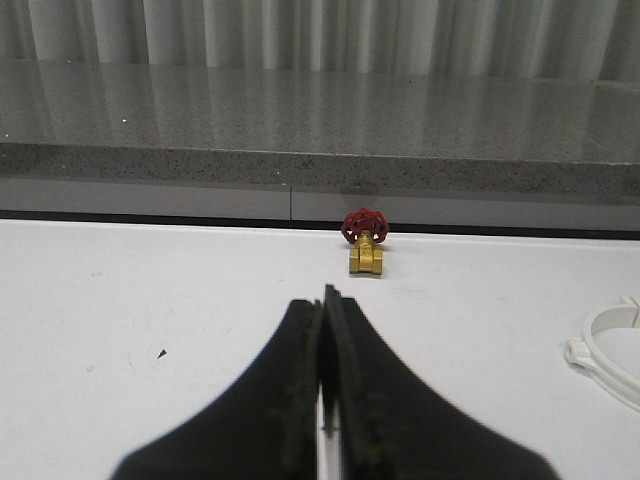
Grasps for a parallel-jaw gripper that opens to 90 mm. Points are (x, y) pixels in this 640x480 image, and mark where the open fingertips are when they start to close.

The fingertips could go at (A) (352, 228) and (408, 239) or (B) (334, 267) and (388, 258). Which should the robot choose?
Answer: B

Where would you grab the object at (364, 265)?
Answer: [[342, 245], [388, 249]]

